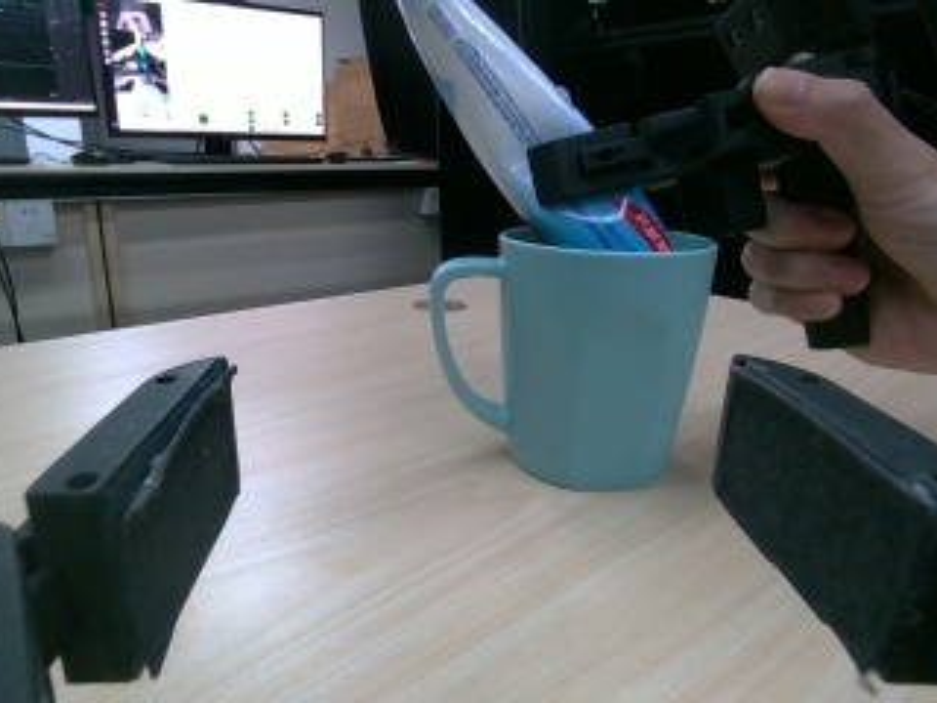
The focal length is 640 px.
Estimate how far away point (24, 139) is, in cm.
154.6
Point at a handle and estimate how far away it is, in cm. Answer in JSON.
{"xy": [467, 268], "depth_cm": 27.2}
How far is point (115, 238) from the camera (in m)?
1.372
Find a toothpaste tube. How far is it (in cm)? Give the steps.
Pixel: (513, 112)
Edges: (484, 165), (567, 100)
Span in the image = √((567 − 484)² + (165 − 100)²) = 105 px
Physical span ≈ 4.2 cm
Depth = focal length × physical span ÷ span in the image = 640 × 4.2 ÷ 105 = 25.6 cm
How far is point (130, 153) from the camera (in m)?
1.468
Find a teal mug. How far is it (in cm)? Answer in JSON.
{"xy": [601, 309], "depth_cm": 23.6}
